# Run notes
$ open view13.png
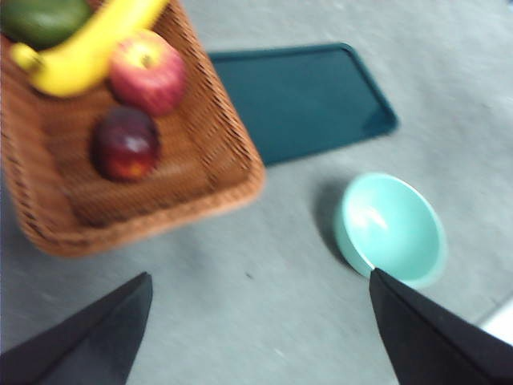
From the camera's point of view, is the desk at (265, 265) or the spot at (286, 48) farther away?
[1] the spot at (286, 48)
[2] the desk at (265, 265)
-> [1]
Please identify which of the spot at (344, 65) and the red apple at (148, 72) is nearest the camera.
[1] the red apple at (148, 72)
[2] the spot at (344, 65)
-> [1]
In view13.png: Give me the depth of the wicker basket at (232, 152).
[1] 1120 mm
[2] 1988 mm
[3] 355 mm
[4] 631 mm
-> [3]
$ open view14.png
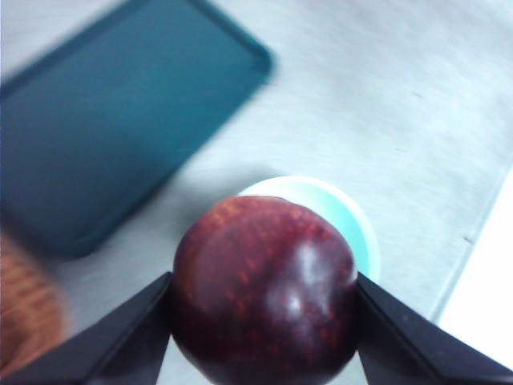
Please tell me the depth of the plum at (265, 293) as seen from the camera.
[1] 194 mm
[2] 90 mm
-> [2]
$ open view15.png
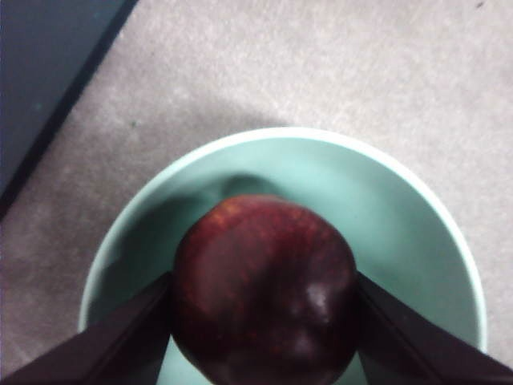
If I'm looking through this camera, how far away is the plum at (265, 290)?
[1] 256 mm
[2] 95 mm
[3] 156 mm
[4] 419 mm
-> [2]
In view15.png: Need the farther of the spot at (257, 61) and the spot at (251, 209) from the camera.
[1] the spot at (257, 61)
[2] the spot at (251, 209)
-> [1]
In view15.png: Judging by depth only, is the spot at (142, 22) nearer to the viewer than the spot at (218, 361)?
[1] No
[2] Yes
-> [1]
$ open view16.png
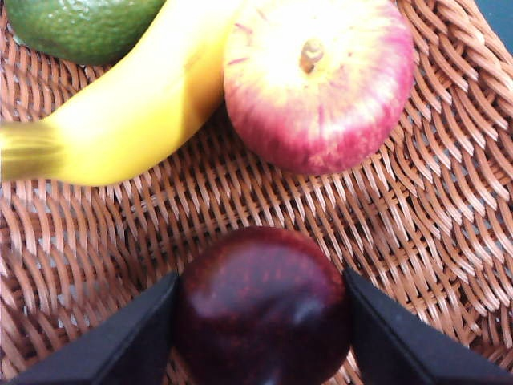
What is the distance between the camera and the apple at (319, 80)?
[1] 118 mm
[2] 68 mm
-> [1]
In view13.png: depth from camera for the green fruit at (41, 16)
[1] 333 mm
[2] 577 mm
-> [1]
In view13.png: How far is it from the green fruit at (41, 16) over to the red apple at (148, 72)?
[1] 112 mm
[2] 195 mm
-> [1]
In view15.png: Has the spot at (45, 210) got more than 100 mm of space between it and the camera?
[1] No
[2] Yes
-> [2]
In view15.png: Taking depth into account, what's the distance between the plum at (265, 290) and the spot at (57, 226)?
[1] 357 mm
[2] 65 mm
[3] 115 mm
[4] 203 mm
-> [3]
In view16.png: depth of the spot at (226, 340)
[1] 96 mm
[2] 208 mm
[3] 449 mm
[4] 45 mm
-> [1]
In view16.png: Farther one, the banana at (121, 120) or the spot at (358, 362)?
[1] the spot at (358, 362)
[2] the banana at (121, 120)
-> [2]
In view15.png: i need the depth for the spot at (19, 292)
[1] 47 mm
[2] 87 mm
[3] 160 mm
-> [3]
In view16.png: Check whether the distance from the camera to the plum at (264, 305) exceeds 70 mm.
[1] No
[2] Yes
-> [2]
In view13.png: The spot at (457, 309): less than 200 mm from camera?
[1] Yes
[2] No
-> [2]
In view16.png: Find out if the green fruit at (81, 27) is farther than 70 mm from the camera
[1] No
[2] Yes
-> [2]
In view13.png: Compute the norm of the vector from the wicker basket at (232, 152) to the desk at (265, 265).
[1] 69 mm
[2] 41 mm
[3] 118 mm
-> [3]
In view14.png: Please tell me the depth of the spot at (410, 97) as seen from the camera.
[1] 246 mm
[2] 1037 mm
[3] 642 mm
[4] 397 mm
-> [4]
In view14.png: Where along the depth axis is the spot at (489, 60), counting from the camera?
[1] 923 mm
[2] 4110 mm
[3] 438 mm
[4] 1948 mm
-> [3]
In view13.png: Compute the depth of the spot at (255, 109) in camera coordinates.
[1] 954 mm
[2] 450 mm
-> [2]
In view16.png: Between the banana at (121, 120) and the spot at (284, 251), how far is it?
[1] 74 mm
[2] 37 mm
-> [1]
